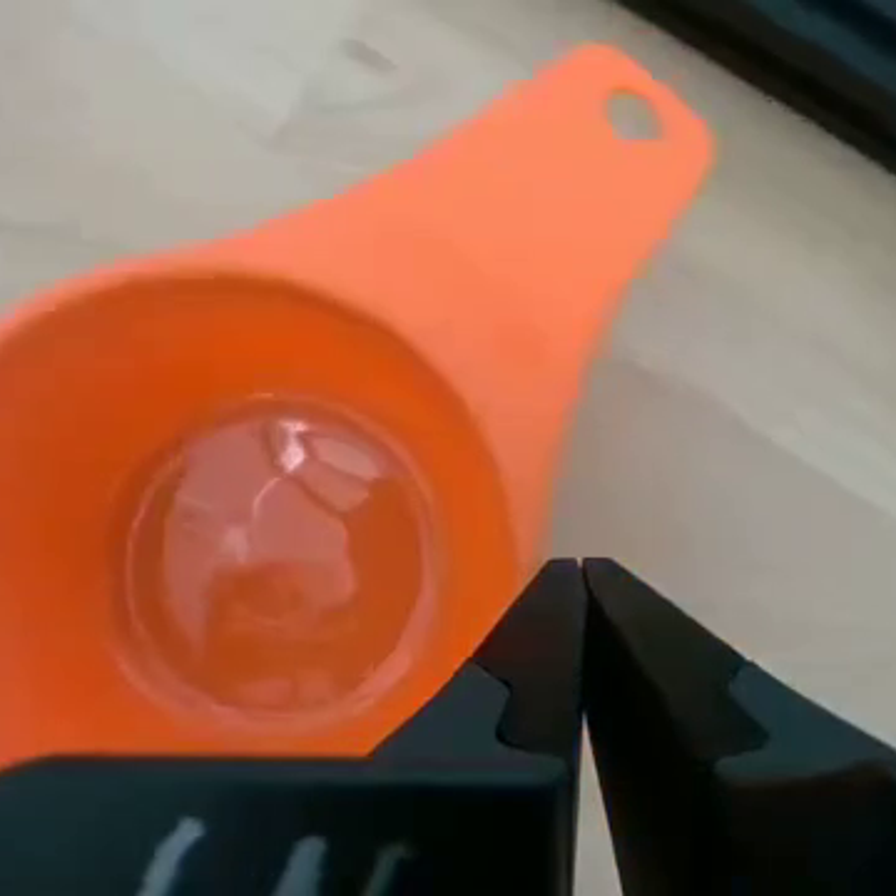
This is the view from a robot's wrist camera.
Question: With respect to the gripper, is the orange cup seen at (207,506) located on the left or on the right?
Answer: left

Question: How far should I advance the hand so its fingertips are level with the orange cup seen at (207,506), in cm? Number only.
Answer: 3.4

